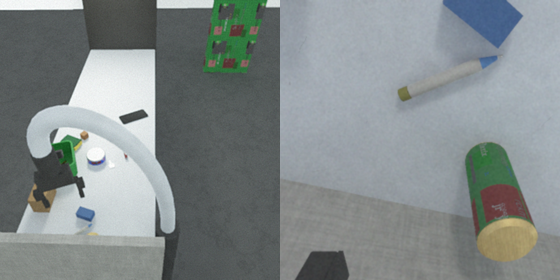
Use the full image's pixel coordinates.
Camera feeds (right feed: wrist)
Relative to the TCP, is the marker off to the right? Write 1 for yes and 0 for no. Answer: 0
Which way is the block from the gripper, left or right? Answer: right
How far to the left or right of where the gripper is pointing is the can, in m? Leave out the unit. Count right as positive. Answer: +0.035
Tell me the up/down offset of the block relative to the end effector's line of sight in the wrist image. Give it in m. Leave out the unit. Positive means down. Answer: -0.082
By how much should the gripper move forward to bring its tips level with the marker, in m? Leave out the unit. Answer: 0.206
Measured only along the gripper's pointing direction, how far away from the fingertips is the can, in m? Leave out the unit. Answer: 0.116
